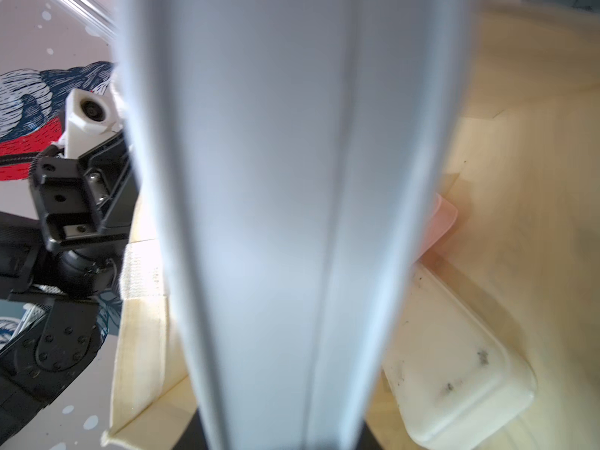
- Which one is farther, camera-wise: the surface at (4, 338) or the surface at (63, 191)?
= surface at (4, 338)
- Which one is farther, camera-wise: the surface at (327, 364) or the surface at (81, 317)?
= surface at (81, 317)
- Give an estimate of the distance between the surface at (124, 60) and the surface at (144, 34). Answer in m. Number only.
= 0.009
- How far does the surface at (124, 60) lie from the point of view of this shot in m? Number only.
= 0.060
